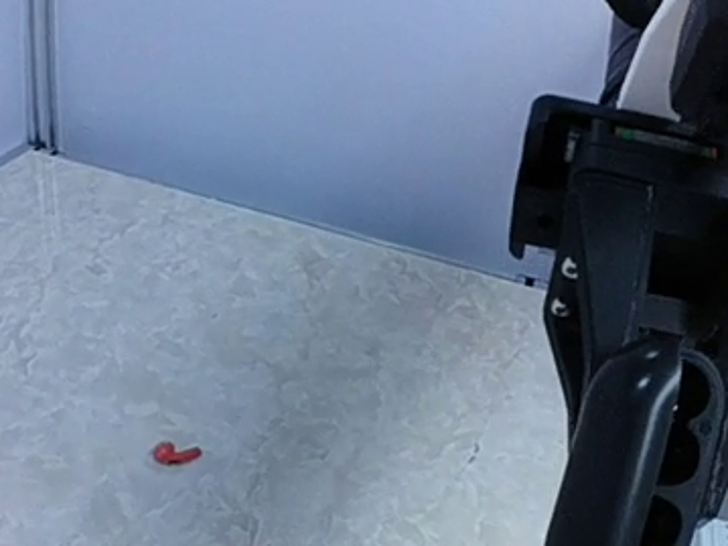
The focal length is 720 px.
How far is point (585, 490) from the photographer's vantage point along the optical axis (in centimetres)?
13.3

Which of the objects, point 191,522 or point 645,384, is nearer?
point 645,384

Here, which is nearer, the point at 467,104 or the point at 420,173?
the point at 467,104

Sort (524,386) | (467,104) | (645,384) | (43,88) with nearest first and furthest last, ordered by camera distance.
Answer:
(645,384) < (524,386) < (467,104) < (43,88)

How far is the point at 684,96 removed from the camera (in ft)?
0.456

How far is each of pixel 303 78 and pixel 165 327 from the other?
32.6 centimetres

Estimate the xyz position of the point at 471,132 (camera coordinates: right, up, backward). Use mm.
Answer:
(111, 145, -729)

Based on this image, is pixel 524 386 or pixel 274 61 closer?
pixel 524 386

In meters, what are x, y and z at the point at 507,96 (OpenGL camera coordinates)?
(0.145, 0.177, -0.698)

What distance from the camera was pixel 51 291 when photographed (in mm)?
598

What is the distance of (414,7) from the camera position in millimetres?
682

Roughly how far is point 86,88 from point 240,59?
0.232 metres

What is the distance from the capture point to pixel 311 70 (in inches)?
29.53

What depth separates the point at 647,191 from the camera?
0.557 feet

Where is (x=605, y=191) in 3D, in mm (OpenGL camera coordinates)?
(61, 20, -173)

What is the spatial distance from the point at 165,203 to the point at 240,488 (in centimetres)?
38.9

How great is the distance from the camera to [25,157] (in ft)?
2.639

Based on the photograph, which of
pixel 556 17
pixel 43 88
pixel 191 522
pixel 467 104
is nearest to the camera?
pixel 191 522

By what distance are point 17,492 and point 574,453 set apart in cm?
39.9

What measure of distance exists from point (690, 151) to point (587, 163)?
30 millimetres

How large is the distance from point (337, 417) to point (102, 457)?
0.172 metres

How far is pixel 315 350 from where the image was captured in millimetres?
583

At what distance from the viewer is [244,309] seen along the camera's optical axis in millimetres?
614
